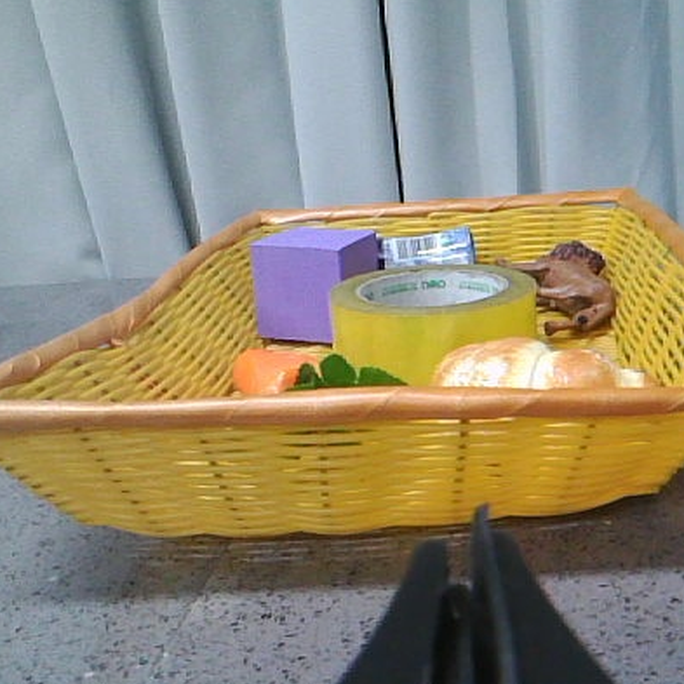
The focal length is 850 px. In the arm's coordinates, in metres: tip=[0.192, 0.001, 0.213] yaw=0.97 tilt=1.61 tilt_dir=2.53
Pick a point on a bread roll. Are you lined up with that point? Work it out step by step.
Bread roll: pixel (526, 366)
Where the gripper would land if lowered straight down: below the picture
Gap right in the picture: about 0.020 m
Gap up in the picture: about 0.206 m
Picture right, in the arm's axes = (cos(yaw), sin(yaw)) = (cos(0.97), sin(0.97)) = (0.565, 0.825)
Picture up, in the arm's axes = (-sin(yaw), cos(yaw)) = (-0.825, 0.565)
Move = gap right * picture right + gap up * picture up = 0.020 * (0.565, 0.825) + 0.206 * (-0.825, 0.565) = (-0.159, 0.133) m
Goal = tip + move = (0.192, 0.001) + (-0.159, 0.133) = (0.033, 0.134) m
Length of the move = sqrt((-0.159)^2 + 0.133^2) = 0.207 m
Lined up (within 0.02 m)? 0.207 >= 0.02, so no
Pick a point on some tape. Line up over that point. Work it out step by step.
Tape: pixel (430, 317)
Where the gripper would land if lowered straight down: below the picture
Gap right in the picture: about -0.019 m
Gap up in the picture: about 0.293 m
Picture right, in the arm's axes = (cos(yaw), sin(yaw)) = (cos(0.97), sin(0.97)) = (0.565, 0.825)
Picture up, in the arm's axes = (-sin(yaw), cos(yaw)) = (-0.825, 0.565)
Move = gap right * picture right + gap up * picture up = -0.019 * (0.565, 0.825) + 0.293 * (-0.825, 0.565) = (-0.252, 0.150) m
Goal = tip + move = (0.192, 0.001) + (-0.252, 0.150) = (-0.060, 0.151) m
Length of the move = sqrt((-0.252)^2 + 0.150^2) = 0.293 m
Lined up before moving (within 0.02 m)? 0.293 >= 0.02, so no
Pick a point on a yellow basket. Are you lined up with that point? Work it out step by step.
Yellow basket: pixel (423, 453)
Where the gripper would land if lowered straight down: below the picture
Gap right in the picture: about -0.018 m
Gap up in the picture: about 0.156 m
Picture right, in the arm's axes = (cos(yaw), sin(yaw)) = (cos(0.97), sin(0.97)) = (0.565, 0.825)
Picture up, in the arm's axes = (-sin(yaw), cos(yaw)) = (-0.825, 0.565)
Move = gap right * picture right + gap up * picture up = -0.018 * (0.565, 0.825) + 0.156 * (-0.825, 0.565) = (-0.139, 0.073) m
Goal = tip + move = (0.192, 0.001) + (-0.139, 0.073) = (0.053, 0.074) m
Length of the move = sqrt((-0.139)^2 + 0.073^2) = 0.157 m
Lined up (within 0.02 m)? 0.157 >= 0.02, so no
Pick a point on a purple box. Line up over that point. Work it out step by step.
Purple box: pixel (312, 279)
Where the gripper would land if lowered straight down: below the picture
Gap right in the picture: about -0.093 m
Gap up in the picture: about 0.403 m
Picture right, in the arm's axes = (cos(yaw), sin(yaw)) = (cos(0.97), sin(0.97)) = (0.565, 0.825)
Picture up, in the arm's axes = (-sin(yaw), cos(yaw)) = (-0.825, 0.565)
Move = gap right * picture right + gap up * picture up = -0.093 * (0.565, 0.825) + 0.403 * (-0.825, 0.565) = (-0.385, 0.151) m
Goal = tip + move = (0.192, 0.001) + (-0.385, 0.151) = (-0.193, 0.152) m
Length of the move = sqrt((-0.385)^2 + 0.151^2) = 0.414 m
Lined up before moving (within 0.02 m)? 0.414 >= 0.02, so no
